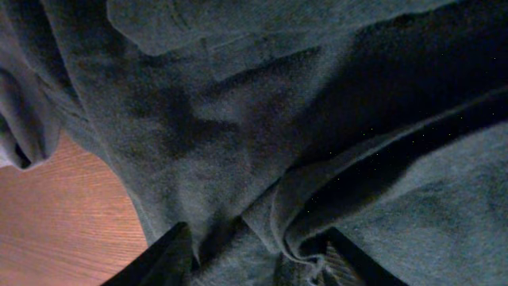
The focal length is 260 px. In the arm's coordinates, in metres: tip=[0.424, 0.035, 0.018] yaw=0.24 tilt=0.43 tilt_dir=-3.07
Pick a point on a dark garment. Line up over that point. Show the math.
Dark garment: at (290, 120)
Going straight down, the gripper lands at: (258, 226)
Gap right in the image ≈ 0.007 m
Gap up in the image ≈ 0.042 m
Image right, in the arm's axes = (cos(yaw), sin(yaw)) = (cos(0.24), sin(0.24)) = (0.971, 0.238)
Image up, in the arm's axes = (-sin(yaw), cos(yaw)) = (-0.238, 0.971)
Move = gap right × image right + gap up × image up = 0.007 × (0.971, 0.238) + 0.042 × (-0.238, 0.971) = (-0.003, 0.042) m
Target = tip + move = (0.424, 0.035) + (-0.003, 0.042) = (0.421, 0.077) m
Distance to move = √((-0.003)² + 0.042²) = 0.042 m
Lined up already (within 0.02 m)? 0.042 ≥ 0.02, so no
